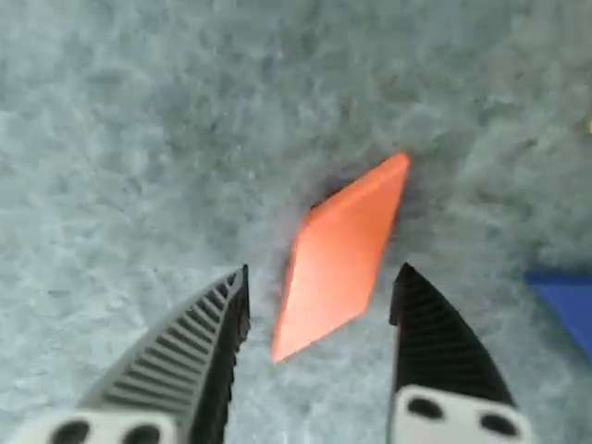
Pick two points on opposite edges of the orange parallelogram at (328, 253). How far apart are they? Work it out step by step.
Real size: about 2.5 cm
Edges: (293, 242), (380, 269)
Size in pixels = sqrt((380 - 293)^2 + (269 - 242)^2) = 91 px
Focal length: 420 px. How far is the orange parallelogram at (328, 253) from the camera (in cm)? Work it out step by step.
Depth = focal length * real size / size in pixels = 420 * 2.5 / 91 = 11.5 cm
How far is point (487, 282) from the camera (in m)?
0.131
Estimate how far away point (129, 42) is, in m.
0.103
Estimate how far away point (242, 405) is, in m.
0.149
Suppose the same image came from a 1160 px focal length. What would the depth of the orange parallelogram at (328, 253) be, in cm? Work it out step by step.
Depth = focal length * real size / size in pixels = 1160 * 2.5 / 91 = 31.9 cm
